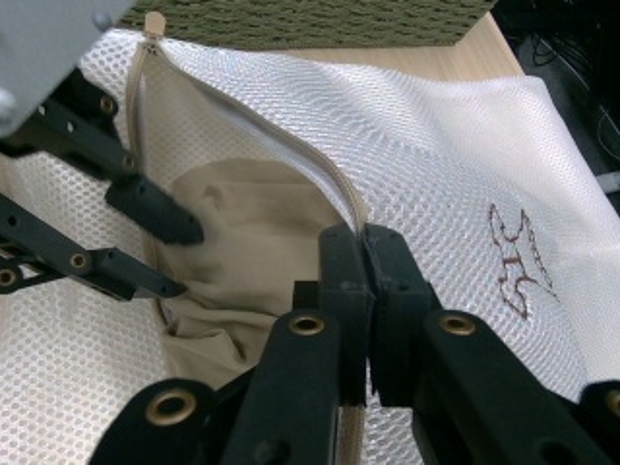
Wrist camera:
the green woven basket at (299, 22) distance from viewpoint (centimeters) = 31
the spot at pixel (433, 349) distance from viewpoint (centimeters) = 7
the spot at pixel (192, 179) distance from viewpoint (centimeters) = 21
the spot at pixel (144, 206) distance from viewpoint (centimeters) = 17
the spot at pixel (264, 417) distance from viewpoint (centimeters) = 5
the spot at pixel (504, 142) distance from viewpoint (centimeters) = 37
